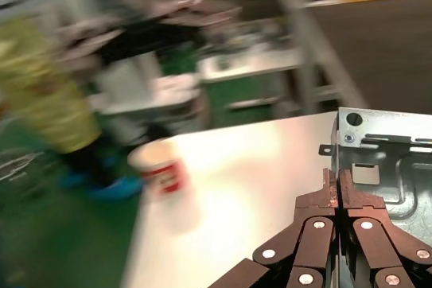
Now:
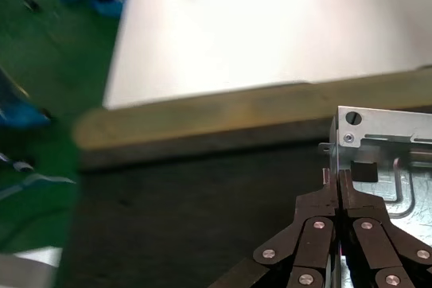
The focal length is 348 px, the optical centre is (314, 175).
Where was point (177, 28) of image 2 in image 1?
[138, 276]
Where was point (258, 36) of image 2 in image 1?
[189, 280]
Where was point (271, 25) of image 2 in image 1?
[199, 272]
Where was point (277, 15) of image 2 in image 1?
[203, 263]
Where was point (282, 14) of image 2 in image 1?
[206, 263]
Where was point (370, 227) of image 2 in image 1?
on the gripper
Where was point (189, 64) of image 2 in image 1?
out of view
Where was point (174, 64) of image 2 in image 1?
out of view
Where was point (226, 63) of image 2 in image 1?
out of view
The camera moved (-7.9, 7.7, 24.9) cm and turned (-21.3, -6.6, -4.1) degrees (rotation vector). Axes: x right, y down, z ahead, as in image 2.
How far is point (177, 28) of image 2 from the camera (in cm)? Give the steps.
Match in image 1: (138, 276)
Lens distortion: small
Without the rotation = (138, 276) rotated by (21.3, 6.6, 4.1) degrees = (189, 132)
Parallax in y = 132 − 28 = 104 px
Pixels from centre = 132 − 175 = -43 px
Depth = (focal length × move down − pixels from centre × move ahead) / parallax = (348 × 7.7 − (-43) × 24.9) / 104 = (2679.6 − (-1070.7)) / 104 = 3750.3 / 104 = 36.1 cm
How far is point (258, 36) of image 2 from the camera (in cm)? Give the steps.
Match in image 1: (189, 280)
Lens distortion: small
Without the rotation = (189, 280) rotated by (21.3, 6.6, 4.1) degrees = (234, 139)
Parallax in y = 139 − 36 = 103 px
Pixels from centre = 139 − 175 = -36 px
Depth = (focal length × move down − pixels from centre × move ahead) / parallax = (348 × 7.7 − (-36) × 24.9) / 103 = (2679.6 − (-896.4)) / 103 = 3576 / 103 = 34.7 cm
